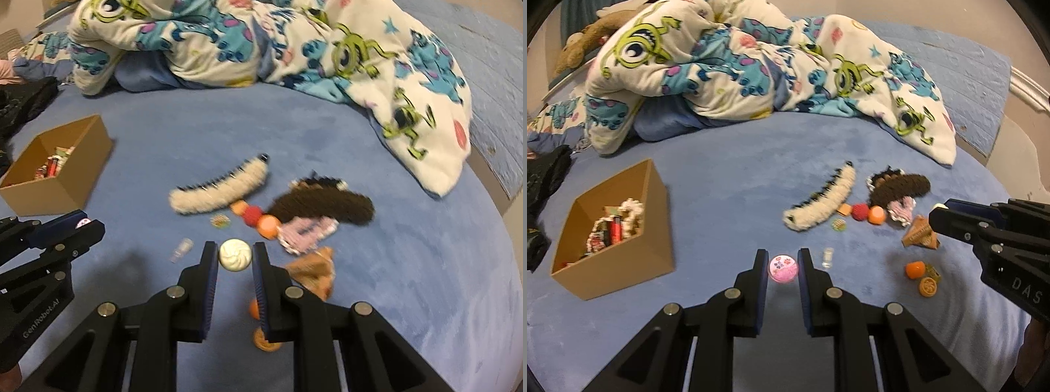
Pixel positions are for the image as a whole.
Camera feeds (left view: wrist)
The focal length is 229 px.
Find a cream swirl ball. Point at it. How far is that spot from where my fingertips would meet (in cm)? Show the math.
Where the fingertips would meet: pixel (235, 250), depth ≈ 12.9 cm
Cream swirl ball: pixel (235, 254), depth ≈ 11.7 cm
Ahead = object depth - fingertip depth = 11.7 - 12.9 = -1.2 cm
Right of the fingertips ≈ 0.0 cm
Down from the fingertips ≈ -0.1 cm
Total distance = sqrt(ahead^2 + right^2 + down^2) = sqrt((-1.2)^2 + 0.0^2 + (-0.1)^2) = 1.2 cm
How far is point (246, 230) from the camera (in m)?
0.262
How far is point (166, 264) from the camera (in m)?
0.235
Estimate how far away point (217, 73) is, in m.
0.529
